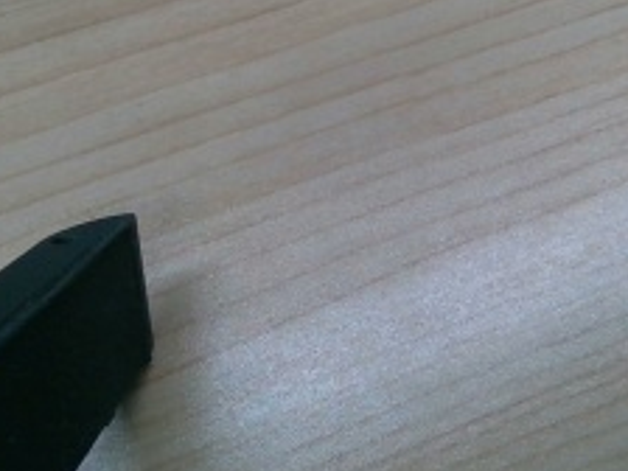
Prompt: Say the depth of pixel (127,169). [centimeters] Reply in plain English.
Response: Roughly 11.9 centimetres from the viewpoint.

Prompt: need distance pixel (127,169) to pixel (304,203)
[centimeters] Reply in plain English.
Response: 3.5 centimetres

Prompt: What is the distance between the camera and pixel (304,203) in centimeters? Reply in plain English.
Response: The camera is 11.3 centimetres from pixel (304,203).

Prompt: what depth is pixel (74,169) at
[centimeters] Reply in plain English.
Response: Roughly 12.0 centimetres from the viewpoint.

